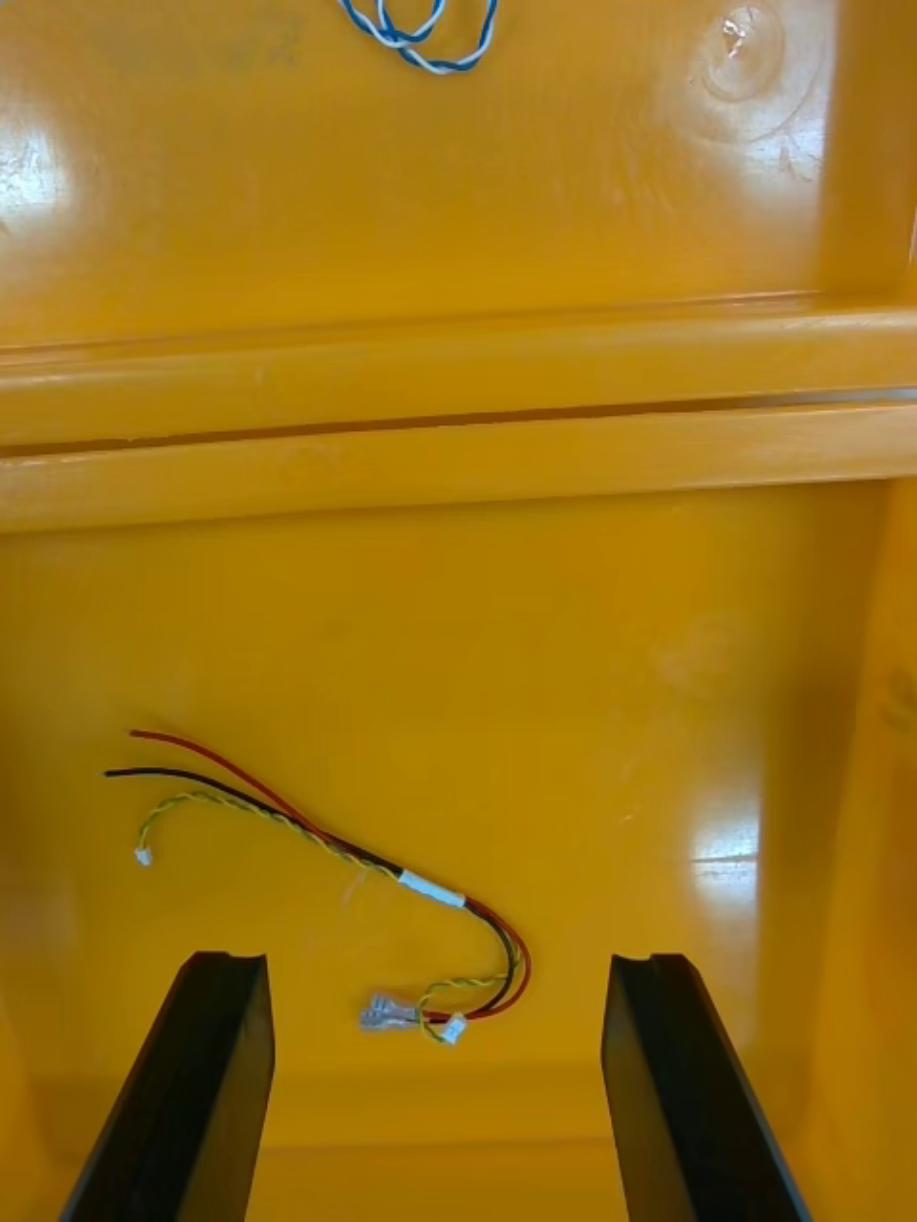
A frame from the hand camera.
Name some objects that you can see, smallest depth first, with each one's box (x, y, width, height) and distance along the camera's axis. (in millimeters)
1. blue white twisted wire: [340, 0, 159, 74], 177 mm
2. red black wire harness: [105, 729, 426, 314], 273 mm

